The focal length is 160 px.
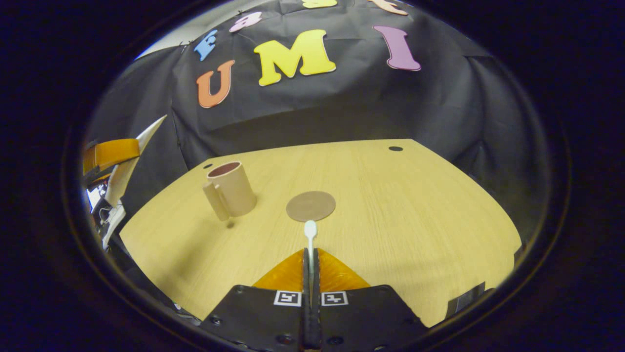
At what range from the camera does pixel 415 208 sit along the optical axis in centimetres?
21.9

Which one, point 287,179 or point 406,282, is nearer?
point 406,282

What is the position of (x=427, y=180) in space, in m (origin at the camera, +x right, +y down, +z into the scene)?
(0.252, 0.000, 0.287)

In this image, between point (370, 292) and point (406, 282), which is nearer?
point (370, 292)

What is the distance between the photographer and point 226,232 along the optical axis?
9.06 inches

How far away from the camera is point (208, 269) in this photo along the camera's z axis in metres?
0.154

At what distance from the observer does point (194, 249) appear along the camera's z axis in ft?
0.620

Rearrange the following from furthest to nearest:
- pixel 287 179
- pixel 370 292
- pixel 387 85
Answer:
pixel 387 85 → pixel 287 179 → pixel 370 292

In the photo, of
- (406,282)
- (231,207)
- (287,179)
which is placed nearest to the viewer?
(406,282)

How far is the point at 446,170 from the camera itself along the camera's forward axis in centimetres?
30.6

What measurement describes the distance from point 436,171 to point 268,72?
0.765 m

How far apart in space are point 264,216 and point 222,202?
0.081 meters

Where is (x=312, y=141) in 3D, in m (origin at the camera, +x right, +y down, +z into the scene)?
(-0.009, -0.189, 0.661)

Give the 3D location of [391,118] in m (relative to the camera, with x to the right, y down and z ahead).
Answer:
(0.309, -0.281, 0.534)

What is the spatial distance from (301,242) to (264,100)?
2.181ft

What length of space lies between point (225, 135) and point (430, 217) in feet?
2.954

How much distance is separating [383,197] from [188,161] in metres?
1.228

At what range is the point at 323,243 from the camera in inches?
7.66

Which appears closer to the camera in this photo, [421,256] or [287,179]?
[421,256]

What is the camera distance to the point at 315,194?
0.307 meters

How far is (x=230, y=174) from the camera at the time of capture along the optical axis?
236 mm

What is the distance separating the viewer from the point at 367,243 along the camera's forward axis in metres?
0.181

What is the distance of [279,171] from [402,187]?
1.076 feet
